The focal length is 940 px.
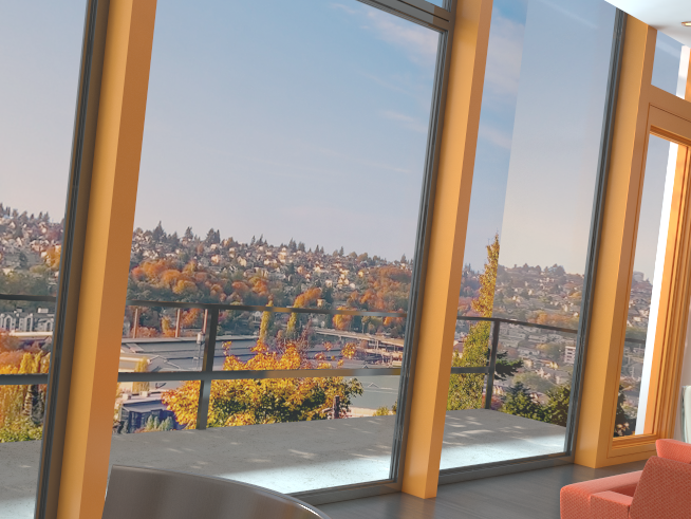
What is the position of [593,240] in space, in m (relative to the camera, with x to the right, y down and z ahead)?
(1.77, -0.13, 6.75)

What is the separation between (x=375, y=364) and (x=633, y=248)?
261 centimetres

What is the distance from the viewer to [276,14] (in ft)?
14.5

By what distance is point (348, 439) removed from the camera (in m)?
5.03

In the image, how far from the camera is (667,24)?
6617mm

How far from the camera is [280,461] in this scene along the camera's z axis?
4677 millimetres

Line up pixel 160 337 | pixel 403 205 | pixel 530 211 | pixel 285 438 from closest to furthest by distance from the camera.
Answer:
pixel 160 337 < pixel 285 438 < pixel 403 205 < pixel 530 211

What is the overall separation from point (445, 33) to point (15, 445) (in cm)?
321

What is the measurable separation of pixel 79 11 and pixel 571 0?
3.70m

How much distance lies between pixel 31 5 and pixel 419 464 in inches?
125

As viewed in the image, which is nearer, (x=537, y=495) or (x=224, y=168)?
(x=224, y=168)

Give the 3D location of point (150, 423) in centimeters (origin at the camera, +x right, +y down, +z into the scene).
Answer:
(-86, 72, 408)

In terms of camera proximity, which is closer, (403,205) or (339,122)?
(339,122)

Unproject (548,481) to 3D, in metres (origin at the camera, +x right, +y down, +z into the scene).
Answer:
(1.32, 1.44, 6.07)

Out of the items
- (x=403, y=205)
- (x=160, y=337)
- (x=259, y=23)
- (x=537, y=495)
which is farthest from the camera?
(x=537, y=495)

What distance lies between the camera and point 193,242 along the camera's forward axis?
417cm

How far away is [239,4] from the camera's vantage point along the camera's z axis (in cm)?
425

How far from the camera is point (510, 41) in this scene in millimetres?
5810

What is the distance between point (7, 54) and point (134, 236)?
0.89 m

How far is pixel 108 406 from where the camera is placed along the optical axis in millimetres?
3685

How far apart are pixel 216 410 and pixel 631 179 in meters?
3.74

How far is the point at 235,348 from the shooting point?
4.40 m
